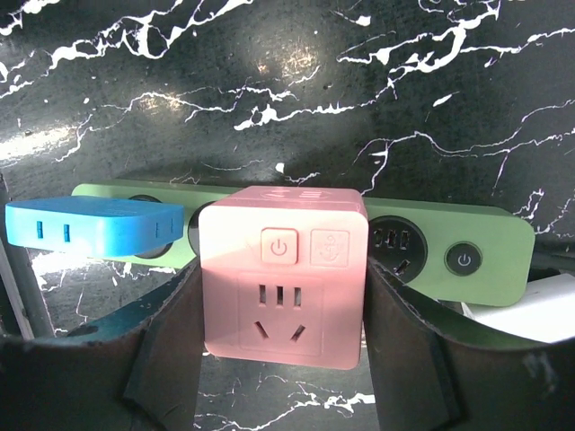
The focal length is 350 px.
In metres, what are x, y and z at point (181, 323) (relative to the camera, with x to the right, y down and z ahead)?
(-0.031, 0.030, 0.100)

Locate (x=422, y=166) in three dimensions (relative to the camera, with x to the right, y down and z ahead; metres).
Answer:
(0.073, -0.029, 0.194)

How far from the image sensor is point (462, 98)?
184mm

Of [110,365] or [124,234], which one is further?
[124,234]

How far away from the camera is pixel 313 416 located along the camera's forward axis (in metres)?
0.234

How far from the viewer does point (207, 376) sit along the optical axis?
24.4cm

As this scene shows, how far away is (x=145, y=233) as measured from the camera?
146mm

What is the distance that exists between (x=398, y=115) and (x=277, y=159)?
72 millimetres

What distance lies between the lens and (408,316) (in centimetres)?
8.8

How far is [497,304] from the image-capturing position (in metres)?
0.171

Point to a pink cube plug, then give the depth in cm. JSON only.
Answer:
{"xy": [283, 269], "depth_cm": 12.2}

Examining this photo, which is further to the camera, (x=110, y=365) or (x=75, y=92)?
(x=75, y=92)

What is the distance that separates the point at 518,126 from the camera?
0.182m

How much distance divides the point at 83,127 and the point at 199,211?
10.8 cm

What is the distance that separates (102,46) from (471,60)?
0.213m

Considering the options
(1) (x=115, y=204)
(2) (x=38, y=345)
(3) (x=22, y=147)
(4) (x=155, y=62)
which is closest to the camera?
(2) (x=38, y=345)

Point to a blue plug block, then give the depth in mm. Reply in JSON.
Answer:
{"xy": [90, 229], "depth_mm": 135}

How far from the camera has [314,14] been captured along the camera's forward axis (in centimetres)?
19.0
